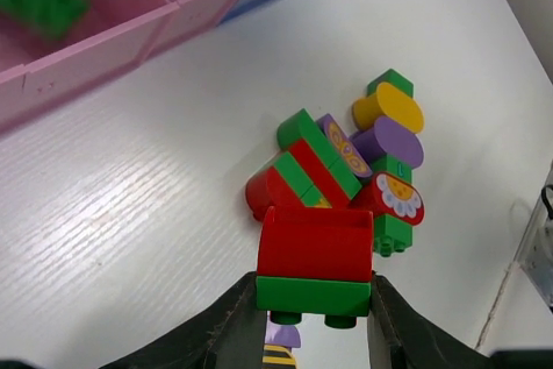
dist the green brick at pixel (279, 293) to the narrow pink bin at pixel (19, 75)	165 mm
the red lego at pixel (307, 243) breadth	32 mm
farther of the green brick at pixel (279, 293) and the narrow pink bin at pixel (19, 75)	the narrow pink bin
